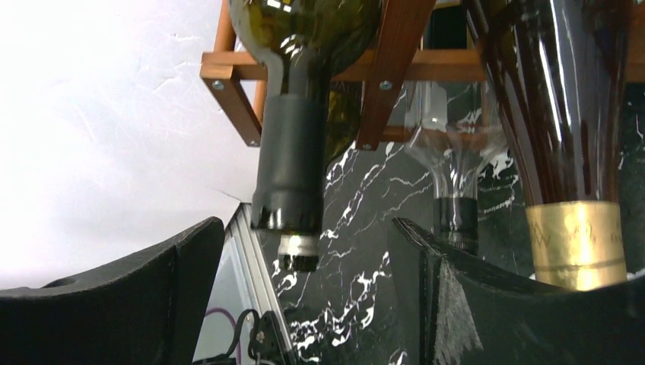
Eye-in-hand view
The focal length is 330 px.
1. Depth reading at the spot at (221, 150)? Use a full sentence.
The camera sees the spot at (221, 150) at a depth of 0.540 m.
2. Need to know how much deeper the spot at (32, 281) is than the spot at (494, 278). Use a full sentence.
The spot at (32, 281) is farther from the camera than the spot at (494, 278) by 0.489 m.
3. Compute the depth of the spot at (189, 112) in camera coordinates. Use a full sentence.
The distance between the lens and the spot at (189, 112) is 0.477 m.
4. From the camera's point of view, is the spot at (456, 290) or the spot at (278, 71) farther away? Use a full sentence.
In terms of distance to the camera, between the spot at (278, 71) and the spot at (456, 290) the larger belongs to the spot at (278, 71).
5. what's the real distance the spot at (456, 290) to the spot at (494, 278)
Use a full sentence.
As the crow flies, the spot at (456, 290) to the spot at (494, 278) is 0.009 m.
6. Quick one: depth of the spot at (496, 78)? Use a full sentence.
In camera coordinates, the spot at (496, 78) has a depth of 0.152 m.
